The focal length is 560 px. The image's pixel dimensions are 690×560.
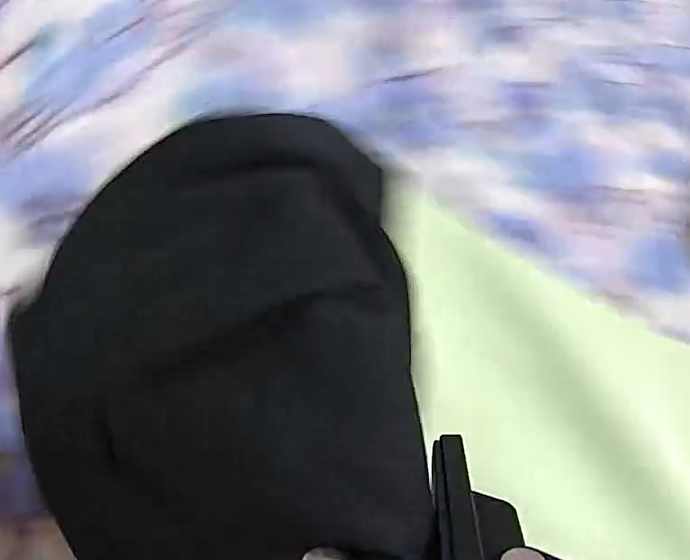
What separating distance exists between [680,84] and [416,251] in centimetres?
29.9

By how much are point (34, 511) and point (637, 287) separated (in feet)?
0.946

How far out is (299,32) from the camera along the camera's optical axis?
0.258 meters

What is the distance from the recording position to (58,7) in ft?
0.758

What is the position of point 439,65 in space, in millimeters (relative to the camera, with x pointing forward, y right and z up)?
(275, 47, 113)

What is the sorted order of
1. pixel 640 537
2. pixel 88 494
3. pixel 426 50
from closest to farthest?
pixel 88 494 → pixel 640 537 → pixel 426 50

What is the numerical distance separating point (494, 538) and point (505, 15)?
1.044 feet

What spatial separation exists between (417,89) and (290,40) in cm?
6.7

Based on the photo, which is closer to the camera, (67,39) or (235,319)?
(235,319)

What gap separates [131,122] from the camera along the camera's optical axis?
0.712ft

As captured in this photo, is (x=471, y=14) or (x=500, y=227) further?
(x=471, y=14)

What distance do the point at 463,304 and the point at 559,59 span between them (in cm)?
19.5

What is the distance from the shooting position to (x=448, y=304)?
22.1cm

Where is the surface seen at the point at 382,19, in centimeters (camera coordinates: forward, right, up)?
(27.6, 1.7, 14.0)

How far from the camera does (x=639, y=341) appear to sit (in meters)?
0.241

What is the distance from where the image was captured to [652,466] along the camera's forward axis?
0.208m

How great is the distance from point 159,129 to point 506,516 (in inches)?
7.80

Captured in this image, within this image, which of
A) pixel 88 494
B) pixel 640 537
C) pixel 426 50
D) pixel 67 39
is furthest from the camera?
pixel 426 50

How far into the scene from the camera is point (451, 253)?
23.1cm

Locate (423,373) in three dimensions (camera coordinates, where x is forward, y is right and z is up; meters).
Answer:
(0.207, 0.029, -0.035)

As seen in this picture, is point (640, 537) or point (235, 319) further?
point (640, 537)

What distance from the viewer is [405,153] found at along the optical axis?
24.7cm

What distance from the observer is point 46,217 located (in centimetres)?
19.3
